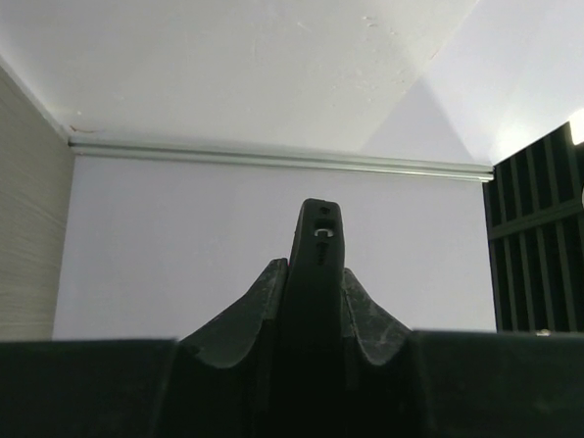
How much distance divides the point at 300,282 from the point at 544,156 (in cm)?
283.9

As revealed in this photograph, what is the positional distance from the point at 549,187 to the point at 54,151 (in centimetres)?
253.4

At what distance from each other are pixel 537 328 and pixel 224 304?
7.521 ft

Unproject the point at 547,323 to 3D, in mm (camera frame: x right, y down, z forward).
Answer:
(1477, 607, 2346)

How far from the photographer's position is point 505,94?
707mm

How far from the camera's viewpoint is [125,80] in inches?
26.21

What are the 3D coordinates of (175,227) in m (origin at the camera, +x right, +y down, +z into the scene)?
(-0.239, 0.019, 0.889)

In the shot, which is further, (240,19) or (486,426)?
(240,19)

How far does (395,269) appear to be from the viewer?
953mm

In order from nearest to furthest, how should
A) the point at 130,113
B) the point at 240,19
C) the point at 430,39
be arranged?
the point at 240,19
the point at 430,39
the point at 130,113

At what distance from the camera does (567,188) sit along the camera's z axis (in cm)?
227.4

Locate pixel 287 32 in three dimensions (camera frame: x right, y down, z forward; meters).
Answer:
(-0.005, -0.246, 0.560)

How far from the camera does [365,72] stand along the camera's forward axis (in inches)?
25.36

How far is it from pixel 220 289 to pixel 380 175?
0.451 meters

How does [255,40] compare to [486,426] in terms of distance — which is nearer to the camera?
[486,426]

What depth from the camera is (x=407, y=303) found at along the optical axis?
94.0 centimetres

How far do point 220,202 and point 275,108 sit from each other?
26.1 centimetres

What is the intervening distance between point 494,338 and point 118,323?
0.888 m

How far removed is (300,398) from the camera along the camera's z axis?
0.263ft

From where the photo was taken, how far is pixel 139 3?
50.4 centimetres

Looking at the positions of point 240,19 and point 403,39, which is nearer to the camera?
point 240,19

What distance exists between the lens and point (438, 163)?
1010mm

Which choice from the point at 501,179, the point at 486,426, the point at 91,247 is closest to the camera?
the point at 486,426
